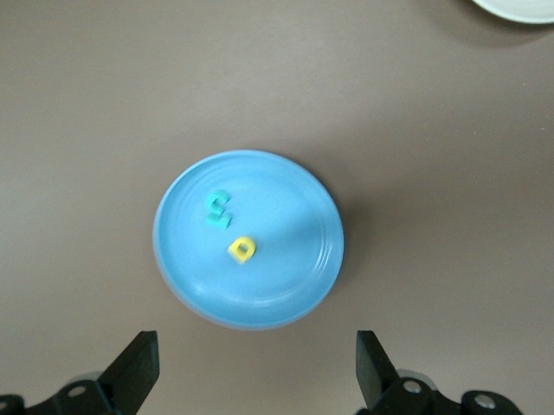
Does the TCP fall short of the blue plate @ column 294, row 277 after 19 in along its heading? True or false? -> false
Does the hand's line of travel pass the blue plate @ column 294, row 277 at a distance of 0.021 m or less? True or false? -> false
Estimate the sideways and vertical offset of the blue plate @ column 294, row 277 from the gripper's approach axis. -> right by 1.0 in, down by 1.2 in
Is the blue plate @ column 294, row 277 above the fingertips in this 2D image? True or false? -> true
